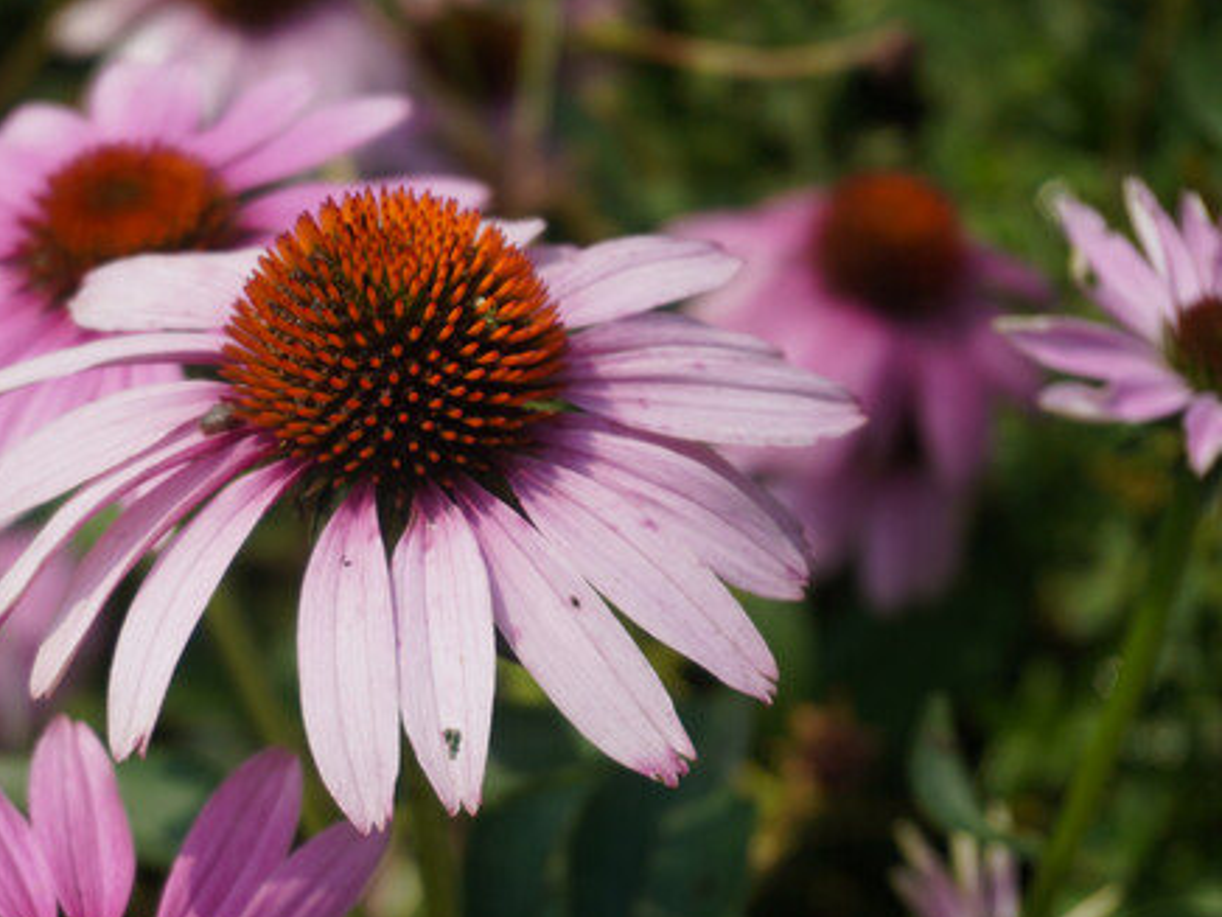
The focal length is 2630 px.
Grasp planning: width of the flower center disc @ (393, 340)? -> 35 millimetres
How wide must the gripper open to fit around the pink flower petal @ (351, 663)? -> 9 millimetres
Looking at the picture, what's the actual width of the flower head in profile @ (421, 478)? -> 87 millimetres
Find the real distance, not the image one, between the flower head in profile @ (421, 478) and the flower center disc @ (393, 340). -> 16 millimetres
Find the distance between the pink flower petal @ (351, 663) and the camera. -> 253 millimetres
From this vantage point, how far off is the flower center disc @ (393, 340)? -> 281 millimetres
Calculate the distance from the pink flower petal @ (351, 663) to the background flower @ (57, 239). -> 87 millimetres
